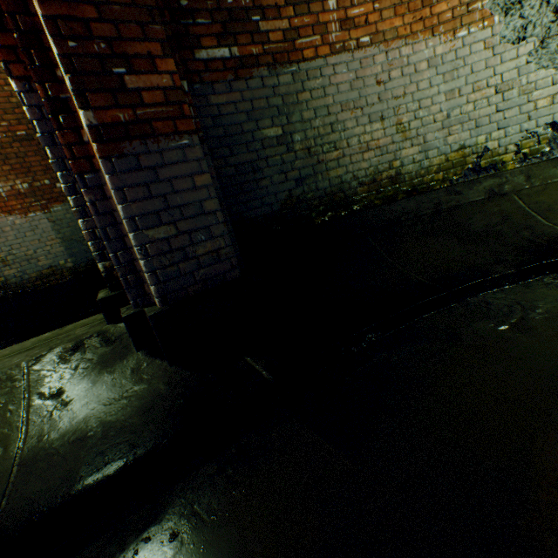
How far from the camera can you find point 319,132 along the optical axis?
309cm

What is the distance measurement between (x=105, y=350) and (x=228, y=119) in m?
2.34

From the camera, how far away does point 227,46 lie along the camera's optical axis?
262cm

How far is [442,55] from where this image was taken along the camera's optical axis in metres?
3.03

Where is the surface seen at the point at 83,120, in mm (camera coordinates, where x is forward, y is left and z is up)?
(1701, 1193, 965)

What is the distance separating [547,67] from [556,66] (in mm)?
81

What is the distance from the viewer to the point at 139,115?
5.91ft

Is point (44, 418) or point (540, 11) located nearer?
point (44, 418)

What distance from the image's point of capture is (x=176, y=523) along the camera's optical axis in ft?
3.52

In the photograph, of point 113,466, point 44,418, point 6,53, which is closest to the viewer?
point 113,466

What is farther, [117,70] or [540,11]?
[540,11]

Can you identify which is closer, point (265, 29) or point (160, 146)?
point (160, 146)

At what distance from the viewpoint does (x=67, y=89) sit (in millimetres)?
1830

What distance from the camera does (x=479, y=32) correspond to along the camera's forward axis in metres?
2.94

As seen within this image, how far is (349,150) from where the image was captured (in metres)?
3.20

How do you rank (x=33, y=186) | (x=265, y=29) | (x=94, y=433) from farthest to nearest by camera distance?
(x=33, y=186) > (x=265, y=29) > (x=94, y=433)

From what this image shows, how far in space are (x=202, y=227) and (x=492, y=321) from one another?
6.69 feet

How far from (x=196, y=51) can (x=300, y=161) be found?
136 cm

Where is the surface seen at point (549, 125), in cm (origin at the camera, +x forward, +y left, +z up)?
(303, -294, 166)

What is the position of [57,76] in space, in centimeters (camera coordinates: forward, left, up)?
(180, 143, 131)

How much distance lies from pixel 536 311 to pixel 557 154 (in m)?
2.56

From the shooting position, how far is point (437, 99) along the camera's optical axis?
124 inches

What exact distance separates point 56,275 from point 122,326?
5361mm
